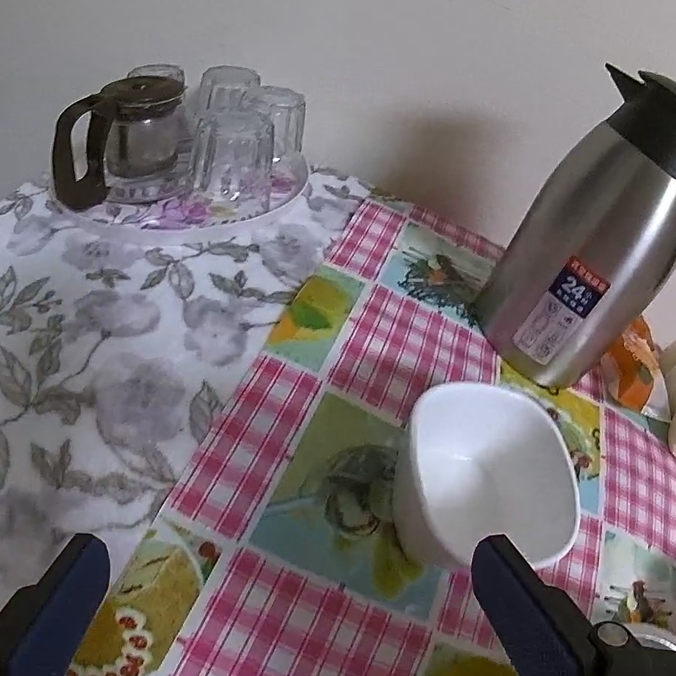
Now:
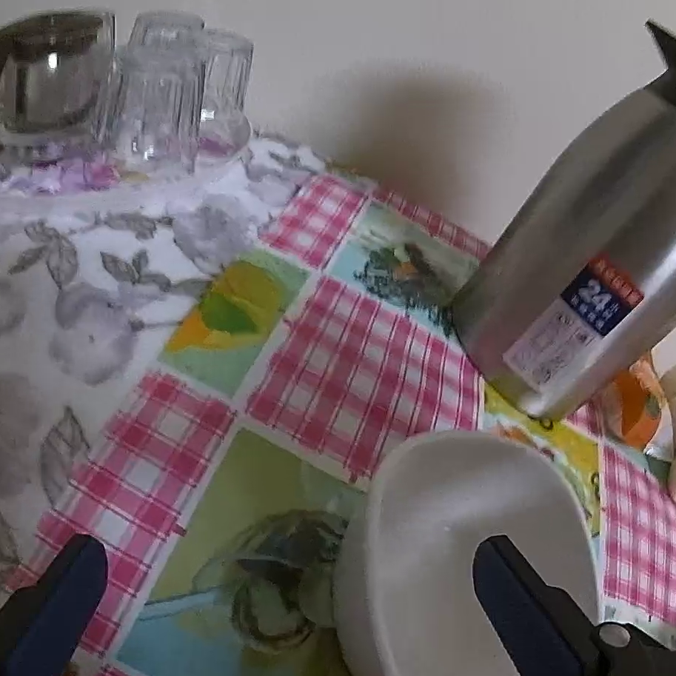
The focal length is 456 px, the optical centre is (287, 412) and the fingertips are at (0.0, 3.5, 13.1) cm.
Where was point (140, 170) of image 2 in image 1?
[225, 206]
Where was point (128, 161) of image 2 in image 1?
[215, 199]
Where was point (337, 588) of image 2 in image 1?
[394, 497]
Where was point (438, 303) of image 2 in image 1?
[464, 301]
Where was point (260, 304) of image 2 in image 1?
[331, 308]
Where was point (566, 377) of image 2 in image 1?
[564, 353]
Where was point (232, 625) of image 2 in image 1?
[326, 519]
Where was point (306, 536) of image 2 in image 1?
[372, 461]
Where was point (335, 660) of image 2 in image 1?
[395, 545]
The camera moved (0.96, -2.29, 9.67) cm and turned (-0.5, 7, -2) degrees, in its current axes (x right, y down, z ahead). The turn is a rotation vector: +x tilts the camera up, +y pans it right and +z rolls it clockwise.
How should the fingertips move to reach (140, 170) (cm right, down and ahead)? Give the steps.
Match in image 1: (225, 206)
Lens distortion: too large to triangulate
Depth by eye ≈ 27.1 cm
Right of the camera ≈ -10.2 cm
Down from the camera ≈ -16.7 cm
From the fingertips = (right, down, depth) - fingertips = (-10.2, -16.7, 27.1) - (0.0, 3.5, 13.1) = (-10.2, -20.2, 14.0) cm
Between the fingers? no
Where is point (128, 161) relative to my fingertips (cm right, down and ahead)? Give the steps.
Match in image 1: (215, 199)
Lens distortion: too large to triangulate
Depth by eye ≈ 26.2 cm
Right of the camera ≈ -10.8 cm
Down from the camera ≈ -17.1 cm
From the fingertips = (right, down, depth) - fingertips = (-10.8, -17.1, 26.2) - (0.0, 3.5, 13.1) = (-10.8, -20.6, 13.1) cm
Between the fingers? no
